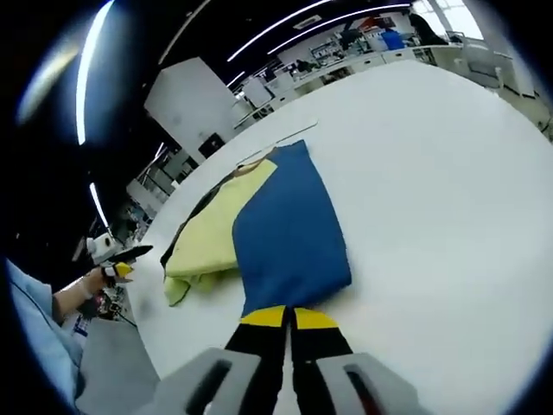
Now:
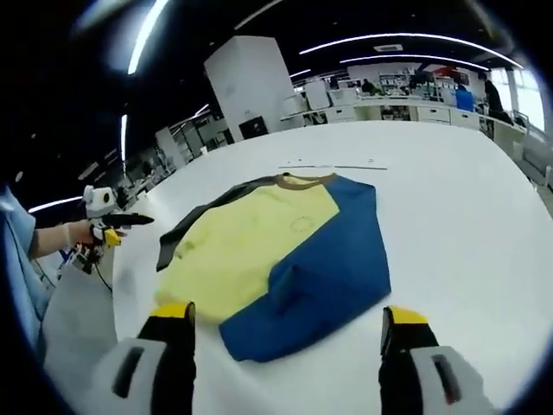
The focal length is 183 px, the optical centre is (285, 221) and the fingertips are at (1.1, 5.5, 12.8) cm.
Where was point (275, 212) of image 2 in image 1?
[235, 196]
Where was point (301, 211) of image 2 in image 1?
[254, 184]
